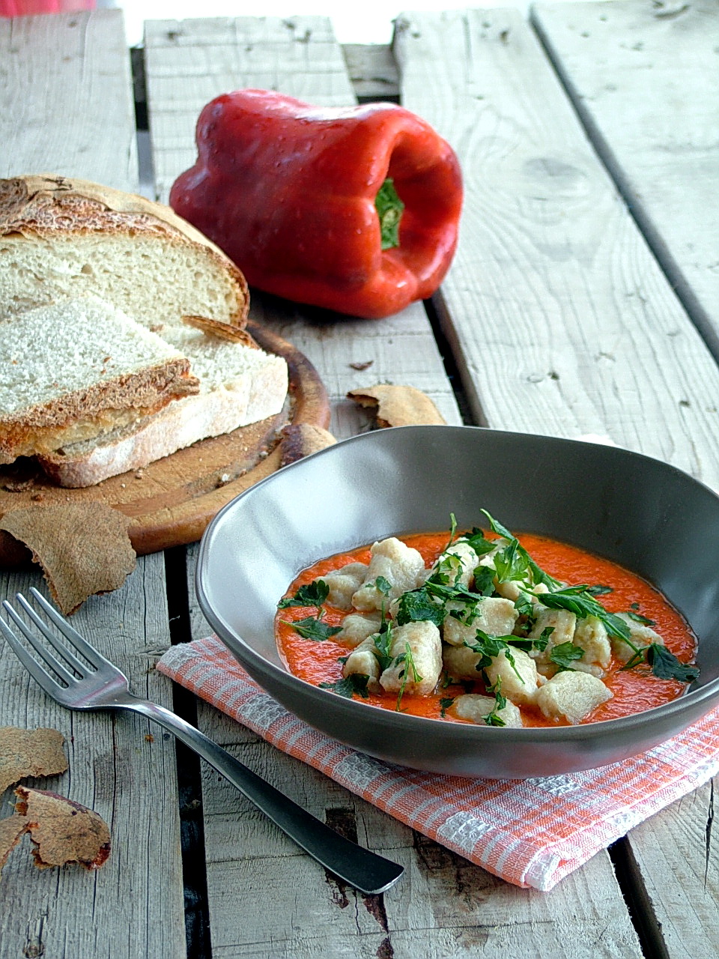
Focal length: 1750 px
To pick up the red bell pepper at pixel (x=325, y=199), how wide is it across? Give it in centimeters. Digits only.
9.1

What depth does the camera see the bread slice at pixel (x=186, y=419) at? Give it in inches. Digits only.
26.7

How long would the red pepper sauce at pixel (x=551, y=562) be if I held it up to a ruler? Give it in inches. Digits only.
5.2

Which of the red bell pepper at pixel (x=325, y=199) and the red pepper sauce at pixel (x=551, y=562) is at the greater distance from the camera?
red bell pepper

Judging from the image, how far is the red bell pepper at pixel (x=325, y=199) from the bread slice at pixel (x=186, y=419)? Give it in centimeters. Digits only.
15.5

